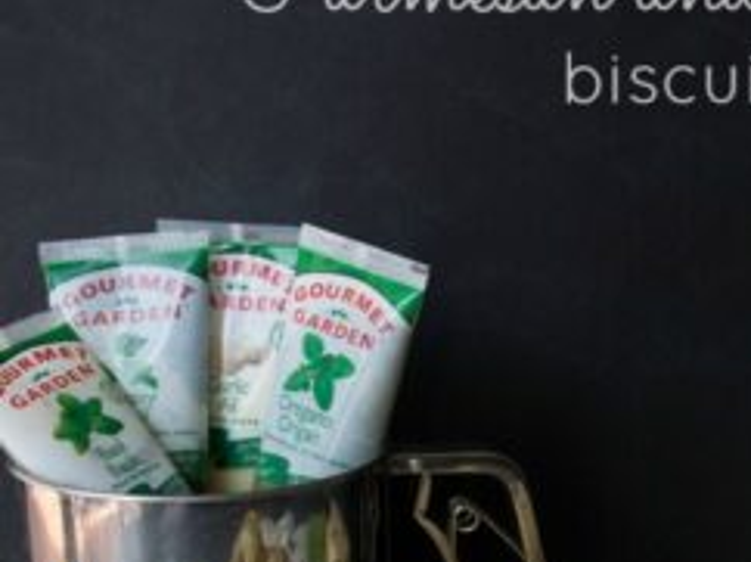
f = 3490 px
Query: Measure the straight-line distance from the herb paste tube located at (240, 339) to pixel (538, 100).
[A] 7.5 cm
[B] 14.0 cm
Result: [B]
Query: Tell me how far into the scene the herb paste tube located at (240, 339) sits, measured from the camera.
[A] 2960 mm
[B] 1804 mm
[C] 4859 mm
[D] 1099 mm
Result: [D]
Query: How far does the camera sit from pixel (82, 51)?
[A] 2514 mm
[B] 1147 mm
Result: [B]
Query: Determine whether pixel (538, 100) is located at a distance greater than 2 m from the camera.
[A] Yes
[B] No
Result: [B]
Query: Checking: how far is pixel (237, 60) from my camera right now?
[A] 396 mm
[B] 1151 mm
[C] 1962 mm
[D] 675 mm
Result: [B]
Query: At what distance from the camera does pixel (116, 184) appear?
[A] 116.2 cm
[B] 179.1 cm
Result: [A]
